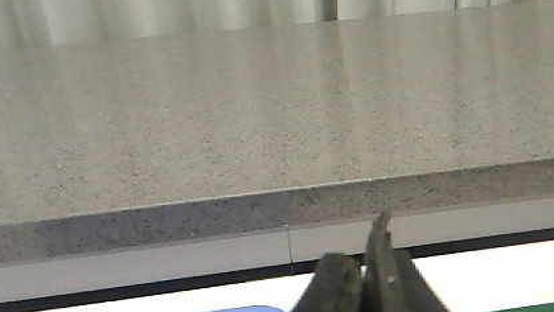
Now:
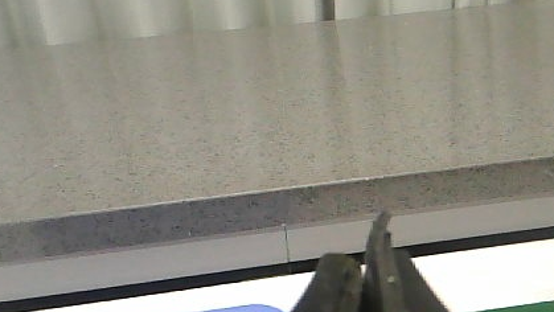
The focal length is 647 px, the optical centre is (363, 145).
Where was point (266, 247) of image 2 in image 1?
[269, 248]
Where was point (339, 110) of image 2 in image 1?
[341, 111]
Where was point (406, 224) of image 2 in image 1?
[410, 224]
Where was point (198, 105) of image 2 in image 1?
[201, 105]
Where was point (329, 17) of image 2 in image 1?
[332, 18]
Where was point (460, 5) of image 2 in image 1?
[463, 6]
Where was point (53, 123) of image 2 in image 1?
[56, 124]
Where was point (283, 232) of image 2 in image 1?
[286, 232]
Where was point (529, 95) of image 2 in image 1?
[532, 96]
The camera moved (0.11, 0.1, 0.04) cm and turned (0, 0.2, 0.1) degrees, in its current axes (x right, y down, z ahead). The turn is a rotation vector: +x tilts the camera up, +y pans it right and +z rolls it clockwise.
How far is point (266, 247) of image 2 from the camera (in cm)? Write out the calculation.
Same point in image 1: (269, 248)
Lens distortion: small
Without the rotation = (269, 248) rotated by (0, -0.2, -0.1) degrees = (267, 248)
Disparity in x = 267 - 266 = 1 px, too small to triangulate
Depth by eye ≈ 61.3 cm
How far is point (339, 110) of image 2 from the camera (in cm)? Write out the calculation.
Same point in image 1: (341, 111)
Lens distortion: small
Without the rotation = (341, 111) rotated by (0, -0.2, -0.1) degrees = (339, 111)
Disparity in y = 111 - 110 = 1 px, too small to triangulate
Depth by eye ≈ 76.4 cm
